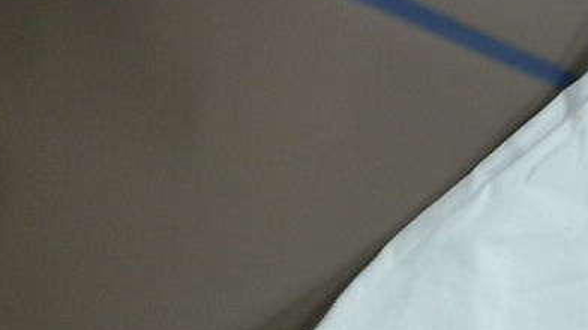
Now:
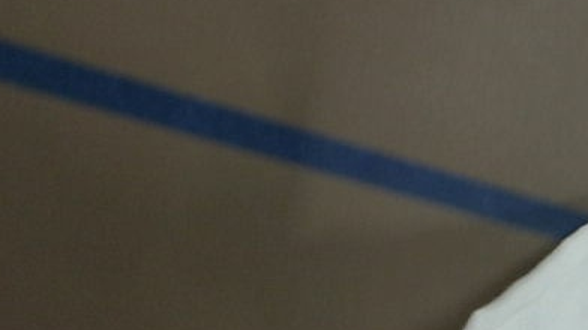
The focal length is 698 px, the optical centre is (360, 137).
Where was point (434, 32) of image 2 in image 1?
out of view
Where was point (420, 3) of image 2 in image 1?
out of view
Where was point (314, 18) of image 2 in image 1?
out of view
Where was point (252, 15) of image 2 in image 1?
out of view
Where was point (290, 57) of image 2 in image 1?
out of view
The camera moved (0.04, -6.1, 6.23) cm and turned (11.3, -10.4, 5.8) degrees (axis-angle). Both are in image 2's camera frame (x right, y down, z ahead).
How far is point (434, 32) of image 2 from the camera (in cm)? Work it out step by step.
Same point in image 1: out of view, so can't triangulate
Depth ≈ 22.2 cm
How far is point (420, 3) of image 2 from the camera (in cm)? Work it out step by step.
Same point in image 1: out of view, so can't triangulate
Depth ≈ 22.2 cm
